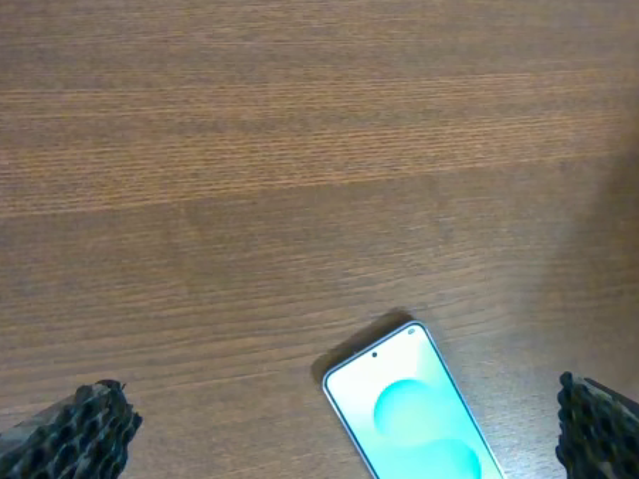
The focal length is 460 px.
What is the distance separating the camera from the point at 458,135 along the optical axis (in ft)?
0.93

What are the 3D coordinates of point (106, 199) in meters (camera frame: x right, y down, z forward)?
(-0.114, -0.022, 0.255)

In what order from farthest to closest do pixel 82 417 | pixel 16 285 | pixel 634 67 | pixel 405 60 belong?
pixel 634 67 → pixel 405 60 → pixel 16 285 → pixel 82 417

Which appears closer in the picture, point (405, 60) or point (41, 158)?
point (41, 158)

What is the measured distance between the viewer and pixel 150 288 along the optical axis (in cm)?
25.8

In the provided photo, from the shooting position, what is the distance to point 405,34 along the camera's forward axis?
278 mm

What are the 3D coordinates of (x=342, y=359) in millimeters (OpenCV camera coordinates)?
(14, 71, 273)

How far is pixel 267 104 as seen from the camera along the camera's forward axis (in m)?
0.27

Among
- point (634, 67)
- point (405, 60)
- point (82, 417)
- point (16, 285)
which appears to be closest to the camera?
point (82, 417)

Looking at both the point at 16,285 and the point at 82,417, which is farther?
the point at 16,285

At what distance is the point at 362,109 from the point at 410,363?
0.15 metres

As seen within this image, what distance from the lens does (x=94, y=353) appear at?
0.25m

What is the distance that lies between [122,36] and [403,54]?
6.26 inches

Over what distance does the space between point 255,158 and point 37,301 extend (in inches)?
5.41

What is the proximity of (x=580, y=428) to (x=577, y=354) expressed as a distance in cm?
24.4

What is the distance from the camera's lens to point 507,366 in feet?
0.95

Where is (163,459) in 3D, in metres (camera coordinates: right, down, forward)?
(-0.086, 0.122, 0.259)

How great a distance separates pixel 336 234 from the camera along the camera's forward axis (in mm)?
272

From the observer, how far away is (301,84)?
0.27m

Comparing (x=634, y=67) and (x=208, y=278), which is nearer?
(x=208, y=278)

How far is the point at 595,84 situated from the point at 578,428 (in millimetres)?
286

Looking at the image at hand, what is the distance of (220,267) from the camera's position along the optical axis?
26.3 cm

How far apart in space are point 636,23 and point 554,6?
6.5cm
